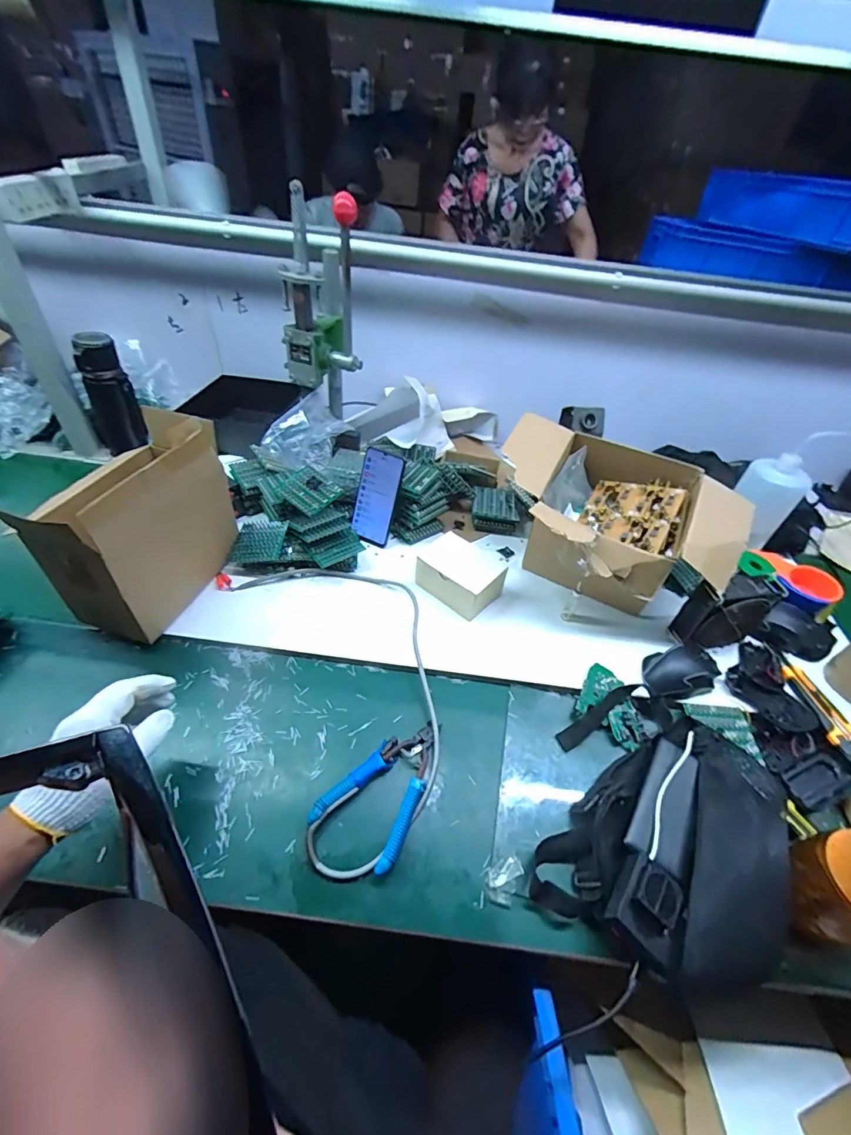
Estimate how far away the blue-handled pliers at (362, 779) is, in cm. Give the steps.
Edge pixels: (426, 724), (356, 881)
Physical span parallel to the image plane: about 20.3 cm
Span in the image = sqrt((426 - 356)^2 + (881 - 724)^2) = 172 px
Focal length: about 470 px
Depth = focal length * physical span / span in the image = 470 * 20.3 / 172 = 55.5 cm
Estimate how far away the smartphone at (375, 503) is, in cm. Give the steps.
Edge pixels: (386, 450), (368, 543)
Physical span parallel to the image plane: about 16.3 cm
Span in the image = sqrt((386 - 368)^2 + (543 - 450)^2) = 95 px
Depth = focal length * physical span / span in the image = 470 * 16.3 / 95 = 80.6 cm
